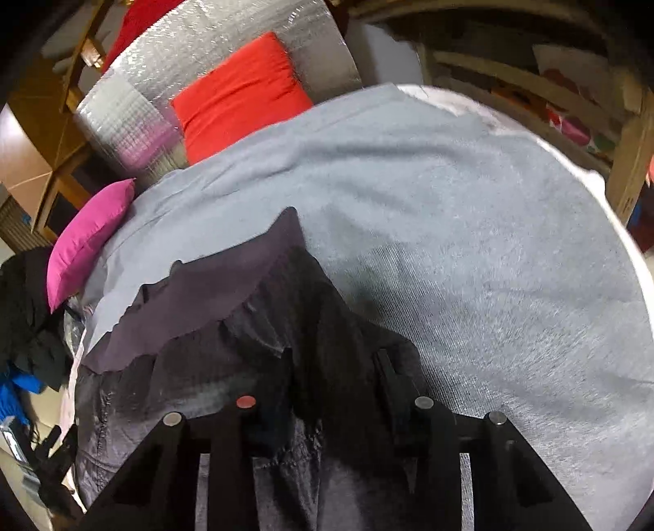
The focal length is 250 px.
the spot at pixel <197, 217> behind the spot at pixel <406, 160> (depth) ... 14.0 centimeters
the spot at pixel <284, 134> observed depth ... 39.8 centimeters
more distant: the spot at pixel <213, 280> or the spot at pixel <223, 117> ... the spot at pixel <223, 117>
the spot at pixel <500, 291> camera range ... 13.9 centimeters
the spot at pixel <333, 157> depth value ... 25.8 centimeters
